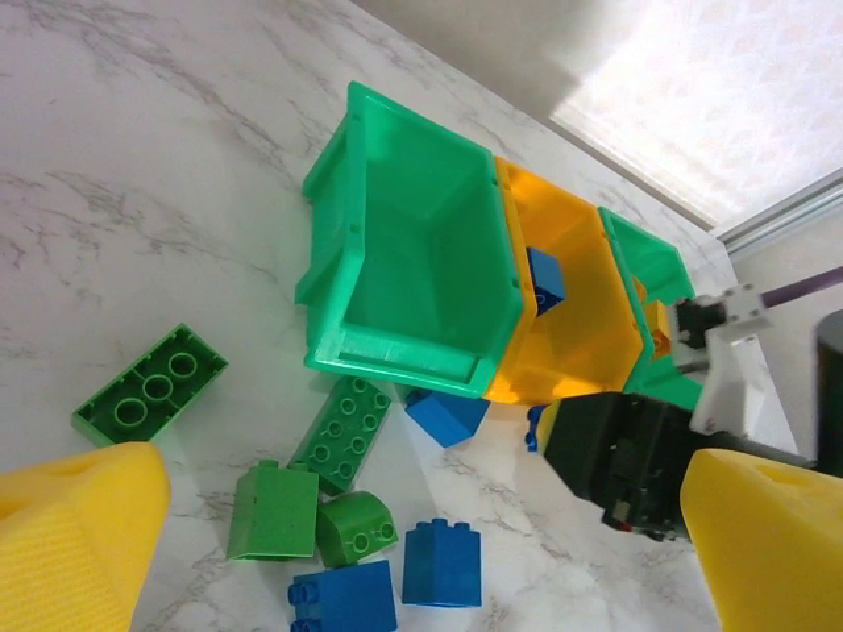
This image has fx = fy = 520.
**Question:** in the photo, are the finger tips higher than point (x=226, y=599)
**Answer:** yes

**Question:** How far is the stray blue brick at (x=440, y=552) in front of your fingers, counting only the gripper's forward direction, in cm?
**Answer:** 10.9 cm

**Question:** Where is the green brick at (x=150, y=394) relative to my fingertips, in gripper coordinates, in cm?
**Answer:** 13.0 cm left, 7.9 cm down, 12.1 cm forward

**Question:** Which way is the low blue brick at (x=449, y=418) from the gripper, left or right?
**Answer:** right

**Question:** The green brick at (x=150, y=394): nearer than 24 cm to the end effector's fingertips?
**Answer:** yes

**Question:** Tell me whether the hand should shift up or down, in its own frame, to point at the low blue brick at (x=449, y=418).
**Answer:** down

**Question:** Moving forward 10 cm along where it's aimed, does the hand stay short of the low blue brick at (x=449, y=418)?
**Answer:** yes

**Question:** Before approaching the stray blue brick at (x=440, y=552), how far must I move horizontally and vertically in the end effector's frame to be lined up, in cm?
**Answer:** 0.8 cm right, 17.5 cm down

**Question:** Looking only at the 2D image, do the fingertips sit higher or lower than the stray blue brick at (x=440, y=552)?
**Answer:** higher

